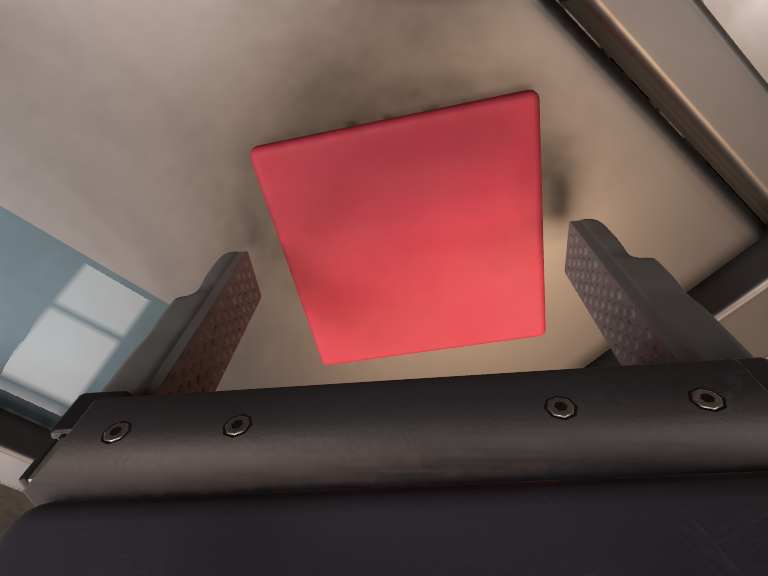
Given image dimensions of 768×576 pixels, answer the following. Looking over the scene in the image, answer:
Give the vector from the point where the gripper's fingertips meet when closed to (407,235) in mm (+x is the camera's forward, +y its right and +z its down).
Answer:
(9, 1, -10)

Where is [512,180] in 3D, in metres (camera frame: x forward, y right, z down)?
(0.160, 0.045, -0.038)

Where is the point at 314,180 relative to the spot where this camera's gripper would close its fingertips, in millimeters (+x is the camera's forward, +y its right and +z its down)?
(-1, -33, -29)

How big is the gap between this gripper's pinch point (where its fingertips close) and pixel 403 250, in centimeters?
1.3

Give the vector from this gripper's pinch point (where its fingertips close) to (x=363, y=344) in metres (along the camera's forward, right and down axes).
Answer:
(0.037, -0.017, 0.034)

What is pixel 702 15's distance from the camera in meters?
0.124

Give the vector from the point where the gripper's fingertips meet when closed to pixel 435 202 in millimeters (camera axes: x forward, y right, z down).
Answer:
(2, 11, -21)

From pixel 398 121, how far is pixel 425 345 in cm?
9.4

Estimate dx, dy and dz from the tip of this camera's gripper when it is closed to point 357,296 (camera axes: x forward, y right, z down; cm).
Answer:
(2.4, -1.9, 1.3)

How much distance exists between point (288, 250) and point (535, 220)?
0.307 feet

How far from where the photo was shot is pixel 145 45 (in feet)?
0.489

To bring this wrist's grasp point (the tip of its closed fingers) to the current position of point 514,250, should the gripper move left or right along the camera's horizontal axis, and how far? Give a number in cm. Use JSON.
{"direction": "right", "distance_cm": 4.2}

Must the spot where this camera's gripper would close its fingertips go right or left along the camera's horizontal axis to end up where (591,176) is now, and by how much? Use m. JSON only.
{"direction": "right", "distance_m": 0.068}

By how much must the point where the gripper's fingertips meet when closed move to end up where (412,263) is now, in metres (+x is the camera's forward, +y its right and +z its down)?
(0.015, 0.003, 0.000)

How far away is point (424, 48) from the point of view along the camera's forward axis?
0.482 ft

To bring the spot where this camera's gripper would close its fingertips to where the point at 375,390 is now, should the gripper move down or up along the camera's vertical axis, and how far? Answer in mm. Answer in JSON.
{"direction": "down", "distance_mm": 27}

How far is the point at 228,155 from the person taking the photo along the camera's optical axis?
0.548 feet

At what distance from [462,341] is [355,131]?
0.098m

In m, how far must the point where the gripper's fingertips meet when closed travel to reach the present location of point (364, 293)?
0.030

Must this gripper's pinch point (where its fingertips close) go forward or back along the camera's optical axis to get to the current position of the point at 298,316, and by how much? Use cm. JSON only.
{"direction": "forward", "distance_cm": 4.0}
